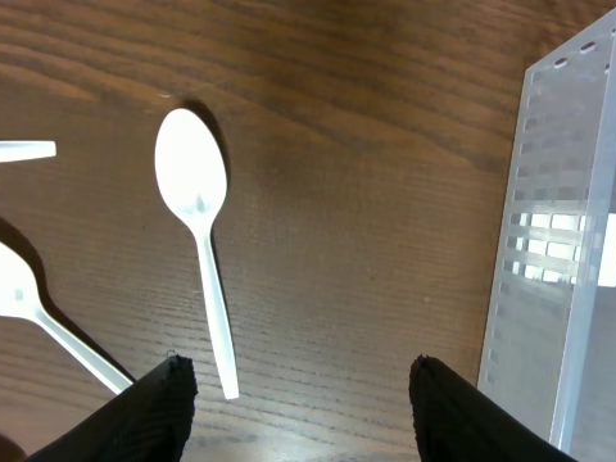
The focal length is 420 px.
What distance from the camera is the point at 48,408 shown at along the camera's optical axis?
0.240 meters

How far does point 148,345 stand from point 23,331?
0.071 m

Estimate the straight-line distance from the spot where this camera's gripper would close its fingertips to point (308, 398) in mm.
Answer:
172

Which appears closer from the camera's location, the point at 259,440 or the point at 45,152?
the point at 45,152

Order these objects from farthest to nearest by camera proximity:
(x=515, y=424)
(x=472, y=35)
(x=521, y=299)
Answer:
(x=472, y=35) → (x=521, y=299) → (x=515, y=424)

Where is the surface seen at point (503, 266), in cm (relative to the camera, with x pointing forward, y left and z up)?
(24.7, -11.5, -2.1)

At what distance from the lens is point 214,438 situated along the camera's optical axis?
0.250 meters

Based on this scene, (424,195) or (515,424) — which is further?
(424,195)

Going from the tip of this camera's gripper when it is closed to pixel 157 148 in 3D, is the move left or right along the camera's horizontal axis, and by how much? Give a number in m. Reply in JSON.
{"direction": "left", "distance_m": 0.081}

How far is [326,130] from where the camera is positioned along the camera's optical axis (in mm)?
242

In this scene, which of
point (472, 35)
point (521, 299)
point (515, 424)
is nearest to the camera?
point (515, 424)

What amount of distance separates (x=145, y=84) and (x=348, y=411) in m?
0.227

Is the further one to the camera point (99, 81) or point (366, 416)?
point (366, 416)

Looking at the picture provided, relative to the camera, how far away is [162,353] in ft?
0.799

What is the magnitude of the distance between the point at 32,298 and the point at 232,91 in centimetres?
16.2

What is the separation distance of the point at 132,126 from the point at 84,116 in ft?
0.090

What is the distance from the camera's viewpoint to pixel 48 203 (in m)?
0.231

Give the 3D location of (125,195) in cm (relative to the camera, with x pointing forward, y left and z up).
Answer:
(23.5, 10.4, 2.0)

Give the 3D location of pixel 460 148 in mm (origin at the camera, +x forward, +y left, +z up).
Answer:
(251, -91, 49)

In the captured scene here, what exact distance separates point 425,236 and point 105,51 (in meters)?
0.212

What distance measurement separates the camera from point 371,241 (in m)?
0.250

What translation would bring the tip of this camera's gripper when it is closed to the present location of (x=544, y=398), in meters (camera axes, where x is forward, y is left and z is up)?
(0.090, -0.108, -0.040)

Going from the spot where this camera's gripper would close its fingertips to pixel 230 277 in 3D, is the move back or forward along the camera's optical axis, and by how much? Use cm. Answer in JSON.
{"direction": "forward", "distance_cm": 14.9}

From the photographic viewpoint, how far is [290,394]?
252mm

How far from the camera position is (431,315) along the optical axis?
0.256 m

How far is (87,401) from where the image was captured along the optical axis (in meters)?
0.242

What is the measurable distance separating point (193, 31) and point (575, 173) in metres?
0.208
